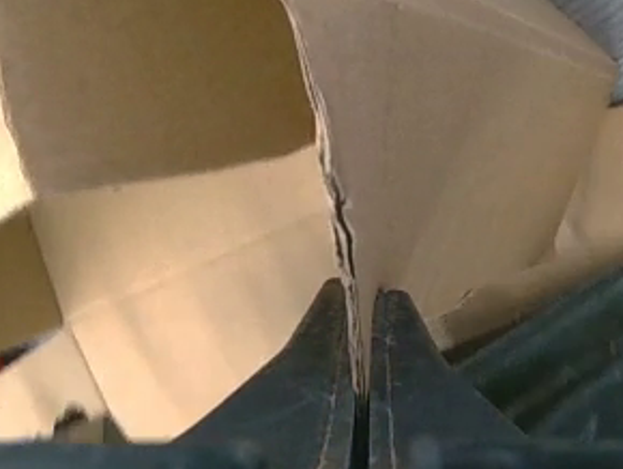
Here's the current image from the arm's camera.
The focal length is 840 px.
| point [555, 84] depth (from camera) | 196mm |
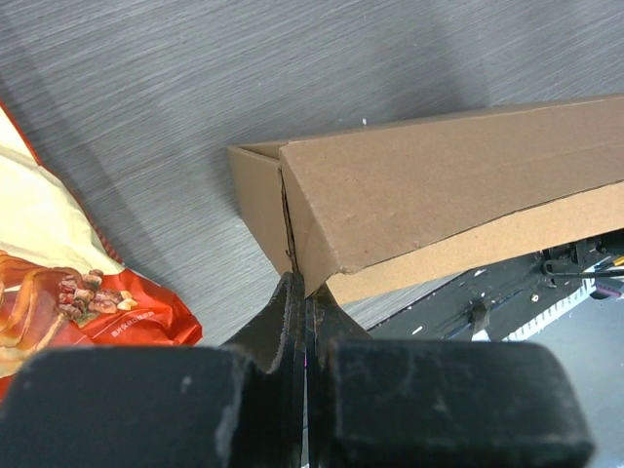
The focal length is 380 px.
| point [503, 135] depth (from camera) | 181mm |
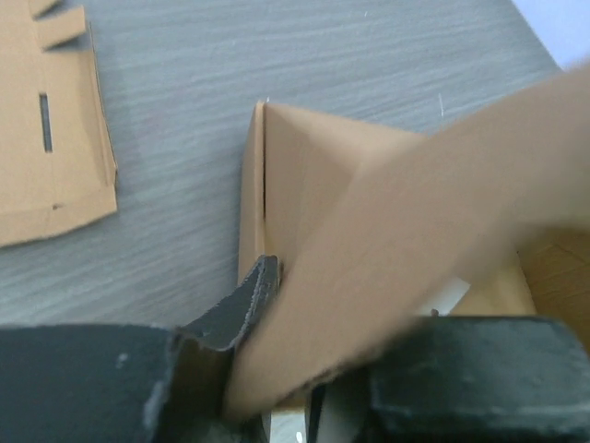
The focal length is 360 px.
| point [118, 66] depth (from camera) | 281mm |
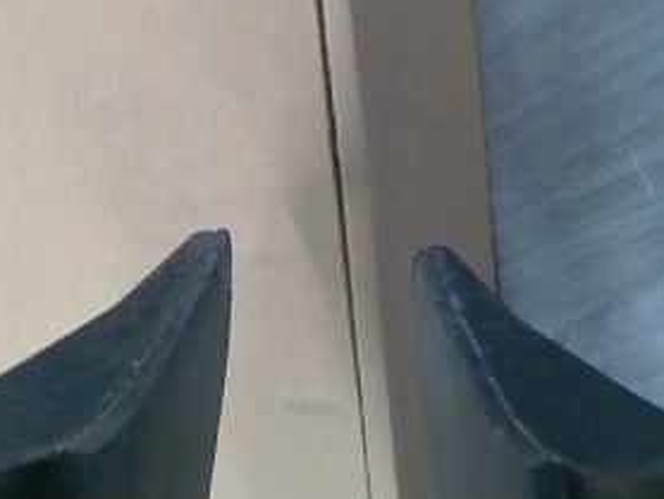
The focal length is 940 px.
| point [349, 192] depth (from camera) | 162mm |
